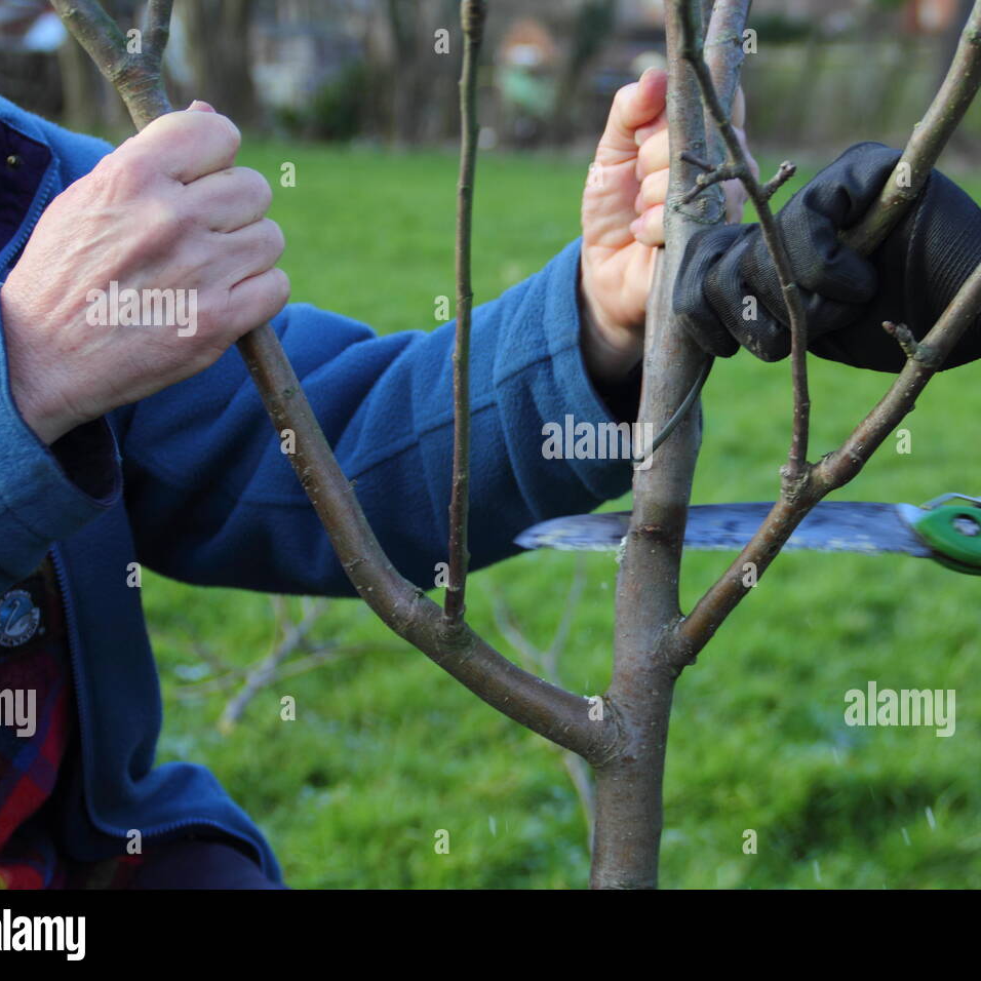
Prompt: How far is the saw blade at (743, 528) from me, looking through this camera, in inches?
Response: 39.3 in

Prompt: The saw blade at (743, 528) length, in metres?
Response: 0.206 m

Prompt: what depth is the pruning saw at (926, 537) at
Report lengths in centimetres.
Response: 96.1 cm

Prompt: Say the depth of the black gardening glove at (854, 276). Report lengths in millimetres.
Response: 928 mm

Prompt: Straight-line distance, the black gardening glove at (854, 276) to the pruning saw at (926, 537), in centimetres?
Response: 13.8 cm

